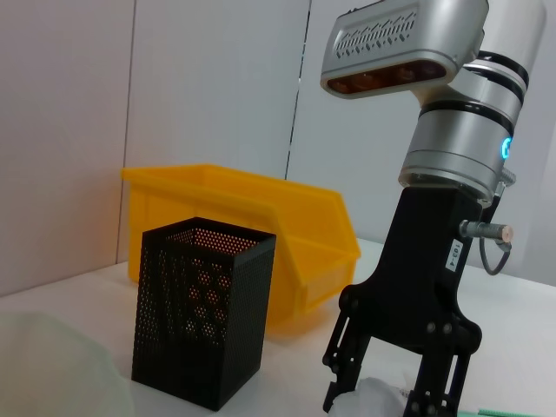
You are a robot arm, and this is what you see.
Is the spot at pixel x=412, y=209 farther from the camera than the pen holder at pixel x=200, y=308, or is it the other way around?
I'd go with the pen holder at pixel x=200, y=308.
What depth does the camera see the yellow trash can at pixel x=252, y=209 at?
Estimated at 0.457 m.
Out of the spot at pixel x=239, y=188 and the spot at pixel x=43, y=84, which one is the farther away?
The spot at pixel x=239, y=188, by depth.
How much farther than the spot at pixel x=412, y=158 is the spot at pixel x=32, y=135 from the camera?
0.185 m.
